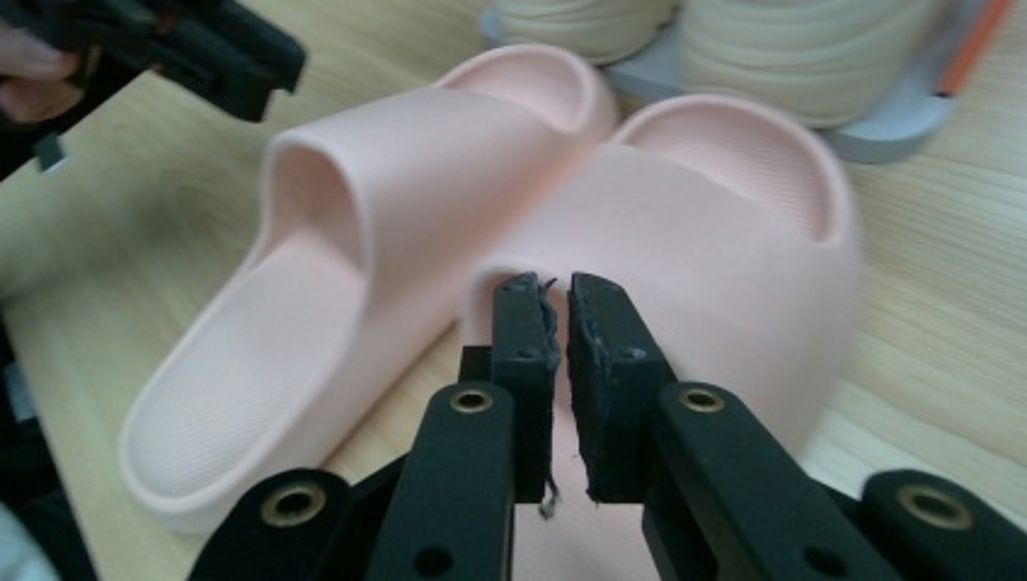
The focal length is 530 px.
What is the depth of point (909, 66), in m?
0.213
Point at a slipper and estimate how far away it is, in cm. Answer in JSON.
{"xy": [405, 180], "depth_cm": 17.1}
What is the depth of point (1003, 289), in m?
0.174
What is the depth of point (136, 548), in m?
0.213
